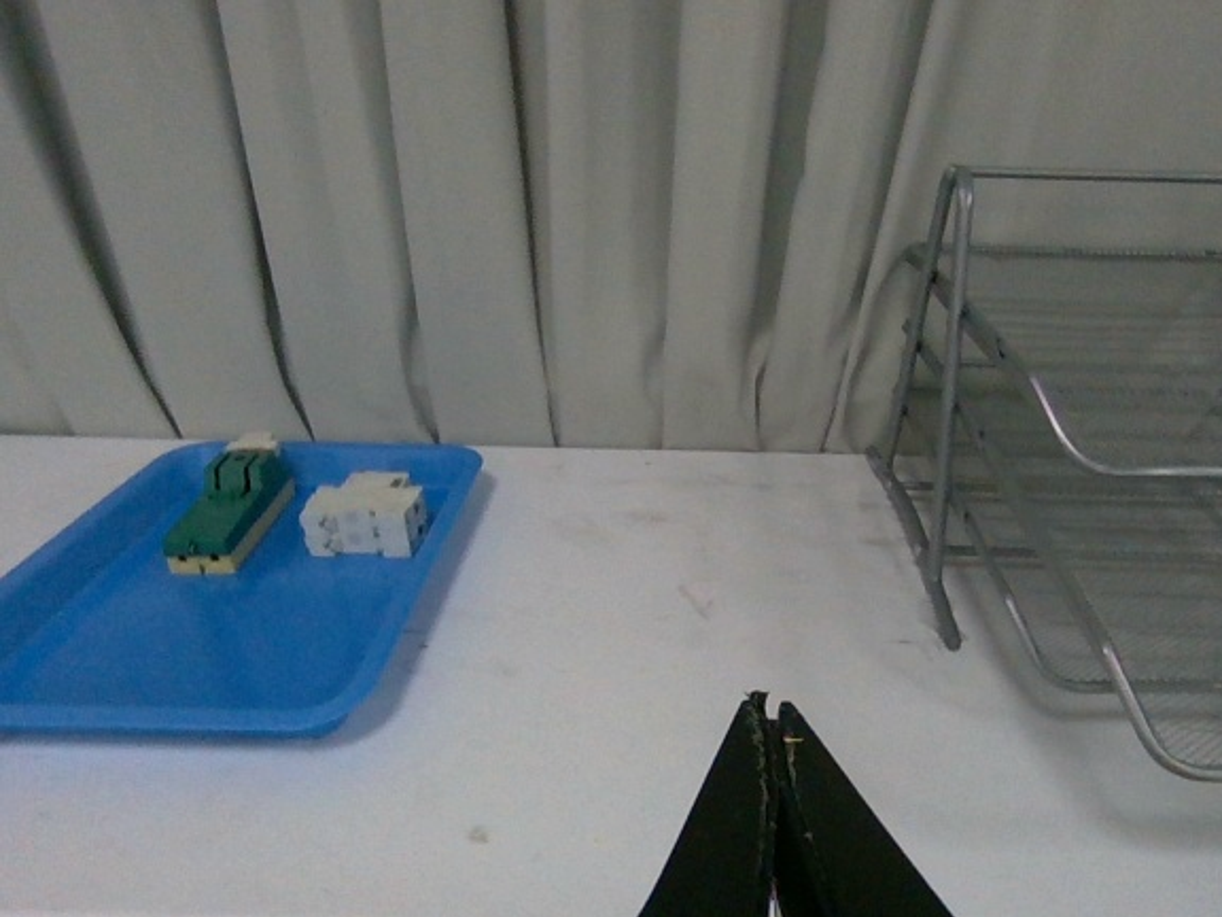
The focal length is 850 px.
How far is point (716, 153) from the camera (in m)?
0.606
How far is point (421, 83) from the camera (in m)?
0.584
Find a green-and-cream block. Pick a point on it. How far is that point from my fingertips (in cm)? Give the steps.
Where the fingertips would meet: at (752, 700), depth ≈ 10.2 cm
Green-and-cream block: at (228, 506), depth ≈ 60.5 cm
Forward = object depth - fingertip depth = 60.5 - 10.2 = 50.3 cm
Right of the fingertips ≈ -33.2 cm
Down from the fingertips ≈ -3.3 cm
Distance = √(forward² + right² + down²) = √(50.3² + (-33.2)² + (-3.3)²) = 60.4 cm
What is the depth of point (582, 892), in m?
0.375
